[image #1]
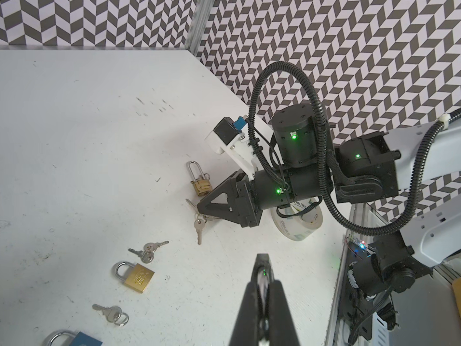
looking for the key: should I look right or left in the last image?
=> Left
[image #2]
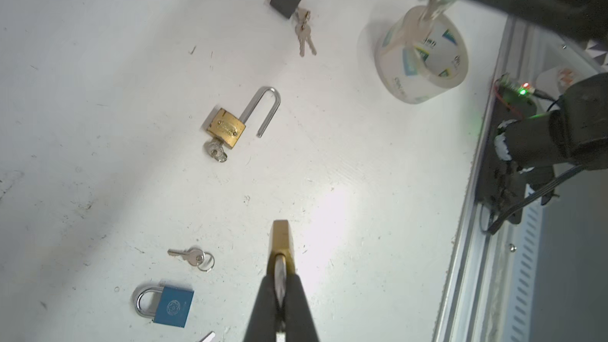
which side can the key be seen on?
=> Left
